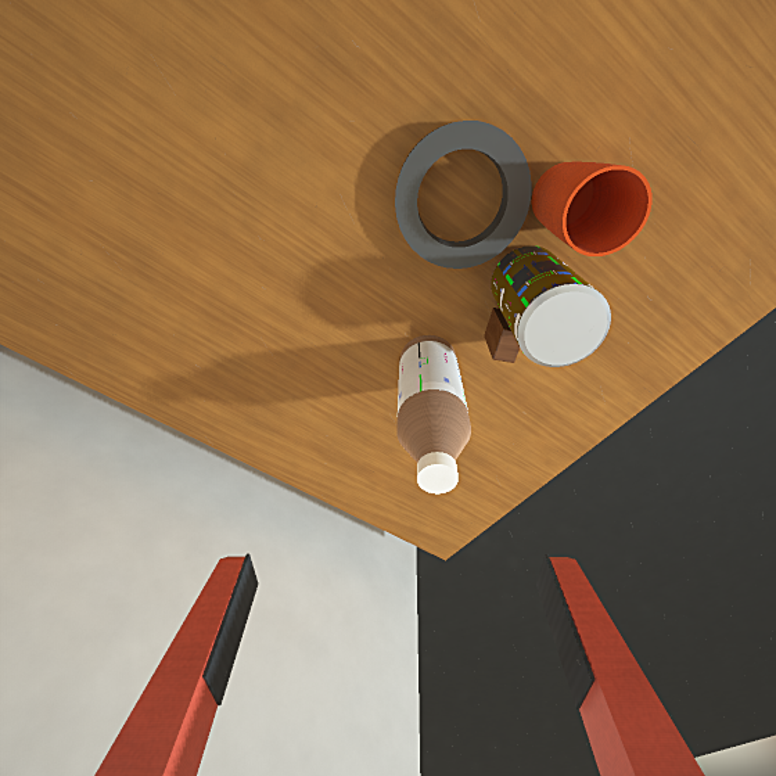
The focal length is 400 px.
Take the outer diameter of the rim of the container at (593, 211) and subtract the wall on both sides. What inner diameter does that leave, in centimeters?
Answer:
5.3
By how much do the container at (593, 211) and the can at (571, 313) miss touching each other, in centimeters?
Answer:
1.5
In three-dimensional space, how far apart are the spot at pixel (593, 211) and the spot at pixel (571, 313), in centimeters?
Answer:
12.3
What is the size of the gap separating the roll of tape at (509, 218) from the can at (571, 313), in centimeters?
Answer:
1.2
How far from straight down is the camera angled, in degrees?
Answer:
32
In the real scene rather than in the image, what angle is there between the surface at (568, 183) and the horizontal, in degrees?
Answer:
90
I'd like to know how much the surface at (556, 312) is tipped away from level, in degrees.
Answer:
0
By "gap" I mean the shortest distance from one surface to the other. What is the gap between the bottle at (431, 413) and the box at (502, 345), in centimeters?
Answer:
3.5
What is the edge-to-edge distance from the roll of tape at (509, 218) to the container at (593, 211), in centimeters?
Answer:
0.6
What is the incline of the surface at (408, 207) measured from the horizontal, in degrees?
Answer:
0
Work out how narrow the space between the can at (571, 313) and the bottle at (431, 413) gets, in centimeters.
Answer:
6.5
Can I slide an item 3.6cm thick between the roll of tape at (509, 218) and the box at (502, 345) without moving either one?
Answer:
Yes
